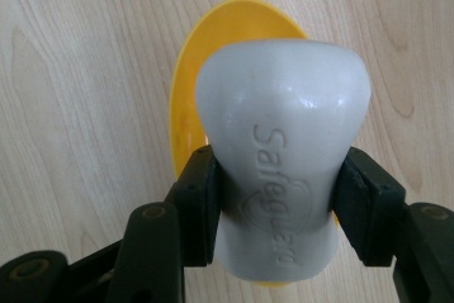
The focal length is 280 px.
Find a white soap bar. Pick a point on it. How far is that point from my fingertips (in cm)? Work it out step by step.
Where the fingertips would meet: pixel (276, 168), depth ≈ 11.2 cm
White soap bar: pixel (283, 89), depth ≈ 7.1 cm
Ahead = object depth - fingertip depth = 7.1 - 11.2 = -4.1 cm
Right of the fingertips ≈ -0.1 cm
Down from the fingertips ≈ -2.3 cm
Straight-line distance = sqrt(ahead^2 + right^2 + down^2) = sqrt((-4.1)^2 + (-0.1)^2 + (-2.3)^2) = 4.7 cm
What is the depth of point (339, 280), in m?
0.193
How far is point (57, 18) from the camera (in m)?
0.159
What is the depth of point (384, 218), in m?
0.072
